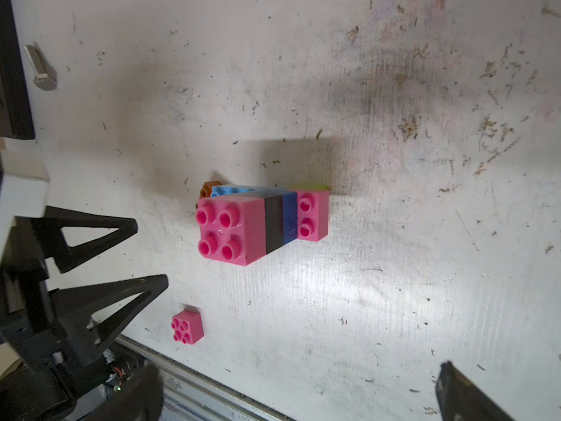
length (the glossy pink brick seen at (312, 200)) - 32 mm
the glossy pink brick seen at (312, 200) width, estimated - 22 mm
the glossy pink brick seen at (312, 200) distance to camera - 181 mm
